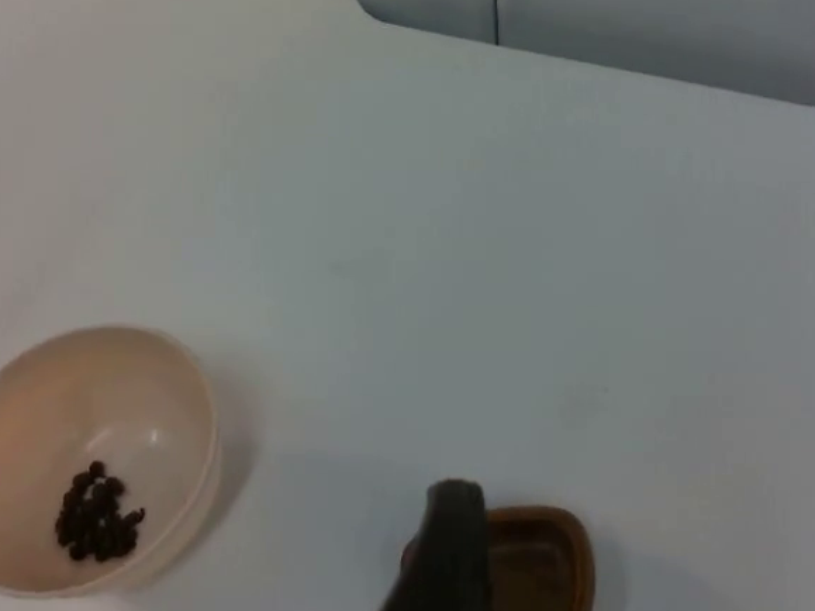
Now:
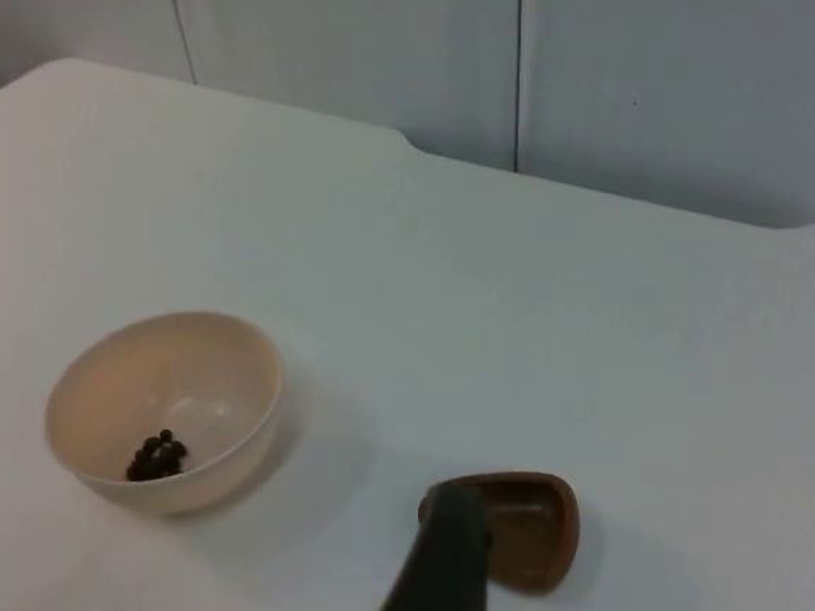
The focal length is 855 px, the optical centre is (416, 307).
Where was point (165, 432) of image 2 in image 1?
[95, 465]
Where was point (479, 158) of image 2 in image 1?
[451, 22]
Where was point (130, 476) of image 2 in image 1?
[59, 533]
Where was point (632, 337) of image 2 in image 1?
[651, 283]
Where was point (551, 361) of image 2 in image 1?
[552, 326]
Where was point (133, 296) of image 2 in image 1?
[42, 268]
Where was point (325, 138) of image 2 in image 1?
[258, 10]
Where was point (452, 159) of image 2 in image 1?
[417, 30]
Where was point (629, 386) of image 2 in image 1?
[649, 356]
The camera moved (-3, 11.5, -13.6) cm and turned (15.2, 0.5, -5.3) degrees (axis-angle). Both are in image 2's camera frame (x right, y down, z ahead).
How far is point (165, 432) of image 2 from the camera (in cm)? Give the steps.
In image 1: (95, 465)
Lens distortion: small
With the camera's turn undone = (95, 465) rotated by (-15.2, -0.5, 5.3) degrees = (33, 684)
Shift in y = 684 − 432 = 252 px
Pixels from centre = 684 − 307 = 377 px
Depth = (focal length × move down − pixels from centre × move ahead) ÷ shift = (855 × 11.5 − 377 × (-13.6)) ÷ 252 = (9832.5 − (-5127.2)) ÷ 252 = 14959.7 ÷ 252 = 59.4 cm
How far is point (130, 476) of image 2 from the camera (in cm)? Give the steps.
In image 1: (59, 533)
Lens distortion: small
With the camera's turn undone = (59, 533) rotated by (-15.2, -0.5, 5.3) degrees = (-23, 761)
Shift in y = 761 − 476 = 285 px
Pixels from centre = 761 − 307 = 454 px
Depth = (focal length × move down − pixels from centre × move ahead) ÷ shift = (855 × 11.5 − 454 × (-13.6)) ÷ 285 = (9832.5 − (-6174.4)) ÷ 285 = 16006.9 ÷ 285 = 56.2 cm
